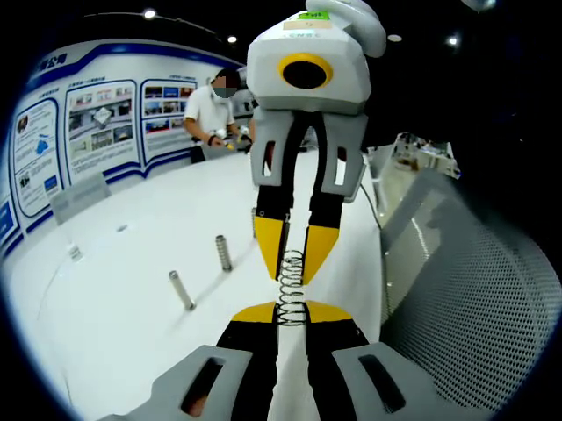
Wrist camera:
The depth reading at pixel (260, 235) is 12.7cm.
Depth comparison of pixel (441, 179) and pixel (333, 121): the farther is pixel (441, 179).
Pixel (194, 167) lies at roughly 109.8cm from the camera.
